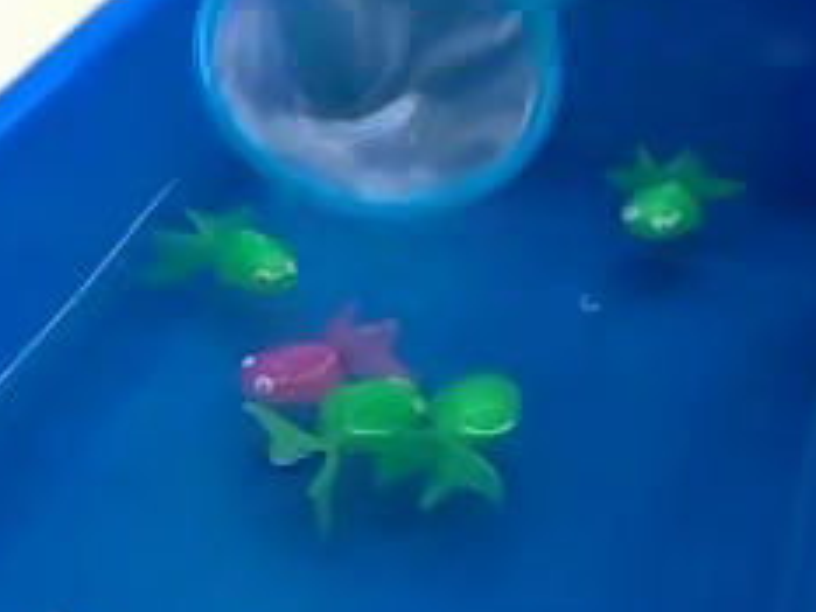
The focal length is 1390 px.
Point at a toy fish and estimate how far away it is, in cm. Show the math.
Location: (292, 372)
Edge pixels: (244, 378), (392, 338)
Apparent size = √((392 - 244)² + (378 - 338)²) = 153 px
Actual size ≈ 3.7 cm
Depth = focal length × actual size / apparent size = 1390 × 3.7 / 153 = 33.6 cm
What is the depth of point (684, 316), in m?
0.331
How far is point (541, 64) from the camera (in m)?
0.339
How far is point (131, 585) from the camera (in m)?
0.278
